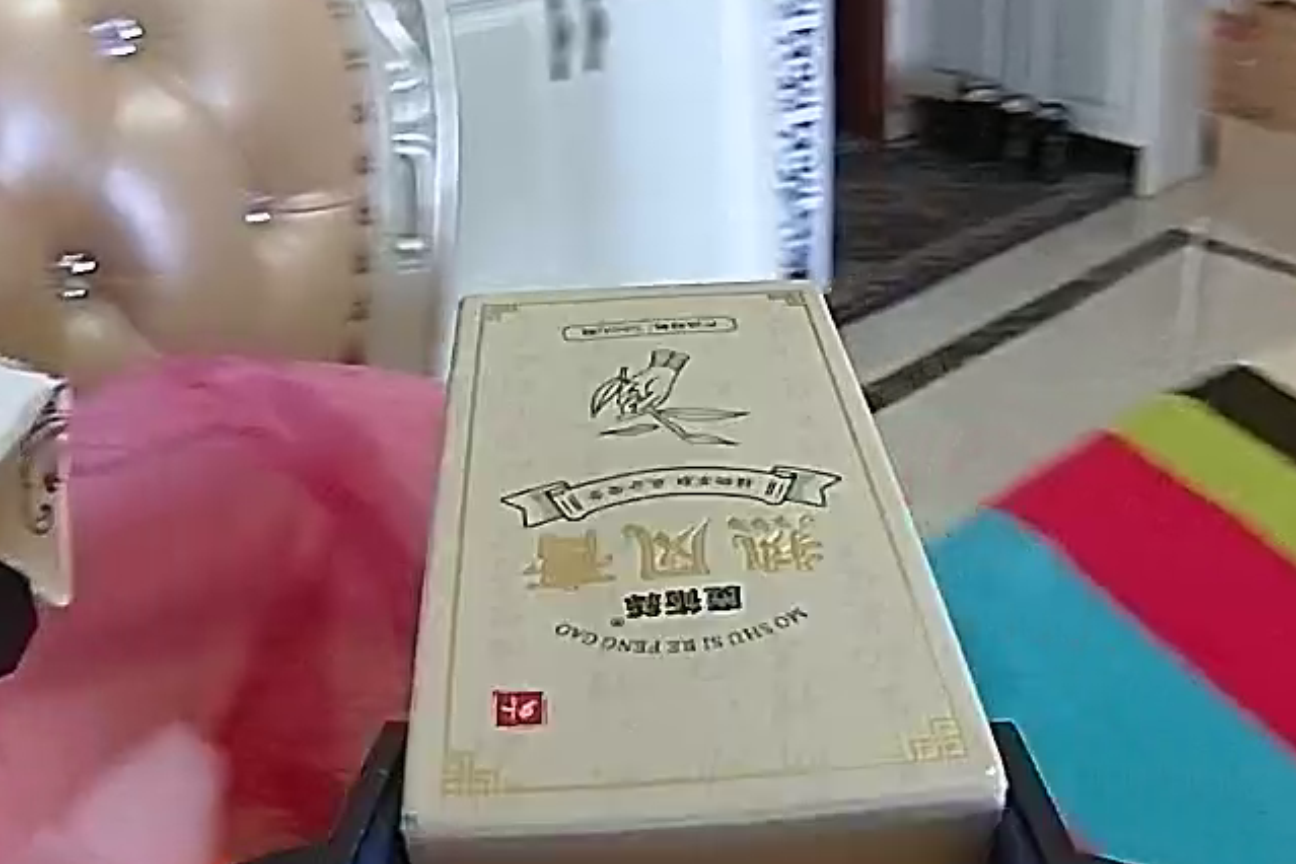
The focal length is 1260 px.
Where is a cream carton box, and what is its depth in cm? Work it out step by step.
Location: (702, 771)
Edges: (413, 703), (966, 678)
Span in the image = √((966 − 413)² + (703 − 678)²) = 554 px
Real span ≈ 4.9 cm
Depth = focal length × real span ÷ span in the image = 1260 × 4.9 ÷ 554 = 11.1 cm
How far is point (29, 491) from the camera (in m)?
0.178
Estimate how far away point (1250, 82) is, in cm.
359.0
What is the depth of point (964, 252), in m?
2.619
